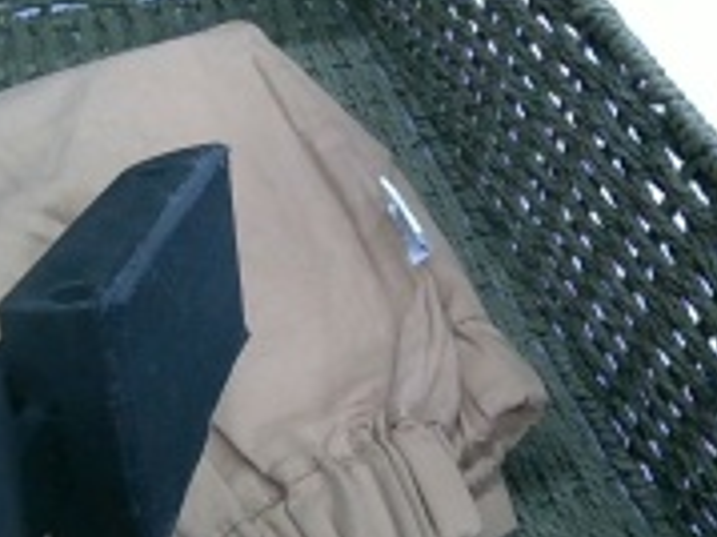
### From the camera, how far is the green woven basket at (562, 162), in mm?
250 mm

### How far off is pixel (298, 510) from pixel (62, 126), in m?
0.151 m

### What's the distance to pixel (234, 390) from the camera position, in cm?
23.7 cm

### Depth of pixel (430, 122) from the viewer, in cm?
34.3 cm

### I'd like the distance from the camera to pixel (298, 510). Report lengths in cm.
20.8 cm

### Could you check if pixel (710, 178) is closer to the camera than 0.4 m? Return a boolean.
true

